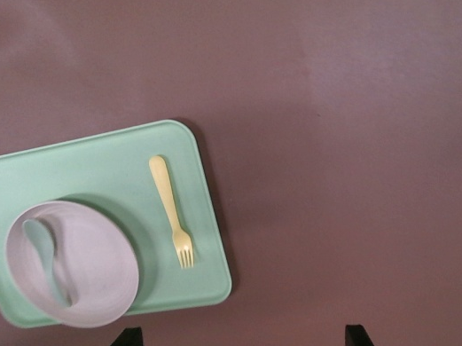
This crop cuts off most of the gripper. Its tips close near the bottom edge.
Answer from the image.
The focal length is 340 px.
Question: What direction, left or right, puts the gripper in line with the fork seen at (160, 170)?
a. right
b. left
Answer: b

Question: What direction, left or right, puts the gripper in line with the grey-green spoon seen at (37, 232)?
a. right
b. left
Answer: b

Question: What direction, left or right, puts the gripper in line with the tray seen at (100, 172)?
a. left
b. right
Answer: a

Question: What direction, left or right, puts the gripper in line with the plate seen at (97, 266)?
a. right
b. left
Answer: b

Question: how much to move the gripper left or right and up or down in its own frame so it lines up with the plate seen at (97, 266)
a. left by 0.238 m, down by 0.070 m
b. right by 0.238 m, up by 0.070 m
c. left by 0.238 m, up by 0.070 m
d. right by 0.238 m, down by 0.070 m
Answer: a

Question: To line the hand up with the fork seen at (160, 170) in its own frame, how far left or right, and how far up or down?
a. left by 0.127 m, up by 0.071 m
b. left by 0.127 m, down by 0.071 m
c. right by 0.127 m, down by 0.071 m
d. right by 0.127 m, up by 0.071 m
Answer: a

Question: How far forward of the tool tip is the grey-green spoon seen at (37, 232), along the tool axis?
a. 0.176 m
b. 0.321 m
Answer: b

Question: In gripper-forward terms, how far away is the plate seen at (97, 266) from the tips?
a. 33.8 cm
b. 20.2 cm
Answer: a

